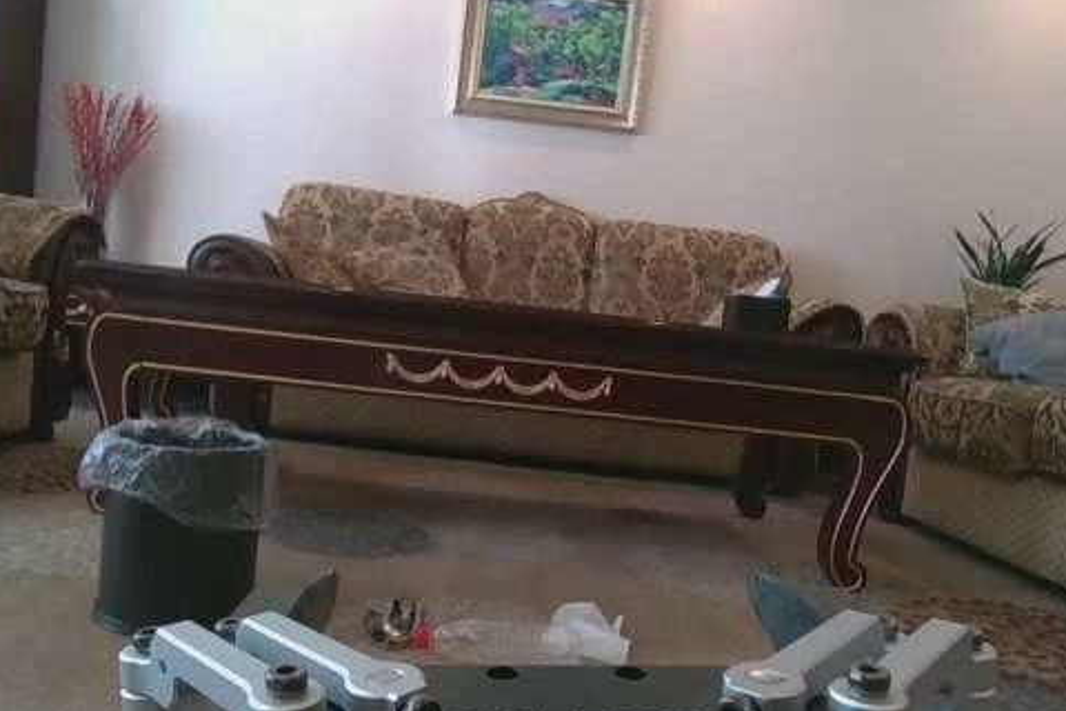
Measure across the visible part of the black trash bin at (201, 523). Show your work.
Real size: about 20.8 cm
Edge pixels: (103, 529), (258, 520)
Size in pixels = sqrt((258 - 103)^2 + (529 - 520)^2) = 155 px
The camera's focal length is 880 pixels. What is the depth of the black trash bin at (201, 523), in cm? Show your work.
Distance from the camera = focal length * real size / size in pixels = 880 * 20.8 / 155 = 118.1 cm
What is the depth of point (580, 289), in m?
3.585
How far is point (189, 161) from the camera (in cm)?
384.5
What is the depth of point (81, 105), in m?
3.572
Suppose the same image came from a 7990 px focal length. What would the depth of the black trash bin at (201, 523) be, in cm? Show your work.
Distance from the camera = focal length * real size / size in pixels = 7990 * 20.8 / 155 = 1072.2 cm
